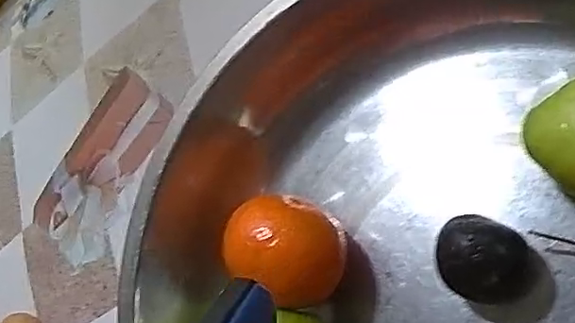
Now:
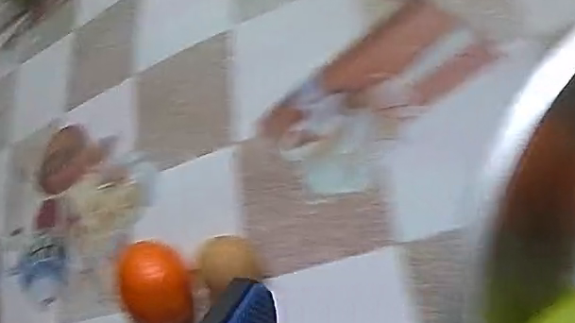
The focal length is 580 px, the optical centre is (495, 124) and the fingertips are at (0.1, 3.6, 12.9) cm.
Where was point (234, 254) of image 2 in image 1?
out of view
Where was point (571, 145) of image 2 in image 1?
[212, 195]
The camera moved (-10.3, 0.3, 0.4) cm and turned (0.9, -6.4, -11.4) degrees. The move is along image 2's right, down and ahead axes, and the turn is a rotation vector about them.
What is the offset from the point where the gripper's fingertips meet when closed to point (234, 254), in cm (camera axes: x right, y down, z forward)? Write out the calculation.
Same point in image 1: out of view, so can't triangulate
Depth ≈ 19.2 cm
Right of the camera ≈ -9.5 cm
Down from the camera ≈ 4.7 cm
Offset = (right, down, depth) - fingertips = (-9.5, 4.7, 19.2) - (0.1, 3.6, 12.9) = (-9.6, 1.1, 6.3) cm
Is that point where the fingertips would close? no
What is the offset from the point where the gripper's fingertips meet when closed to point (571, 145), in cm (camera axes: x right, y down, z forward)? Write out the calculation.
Same point in image 1: (212, 195)
Lens distortion: too large to triangulate
Depth ≈ 18.0 cm
Right of the camera = (x - centre x) · depth / focal length = (571 - 495) · 18.0 / 580 = 2.4 cm
Down from the camera = (y - centre y) · depth / focal length = (145 - 124) · 18.0 / 580 = 0.7 cm
Offset = (right, down, depth) - fingertips = (2.4, 0.7, 18.0) - (0.1, 3.6, 12.9) = (2.3, -2.9, 5.1) cm
Is that point where the fingertips would close? no
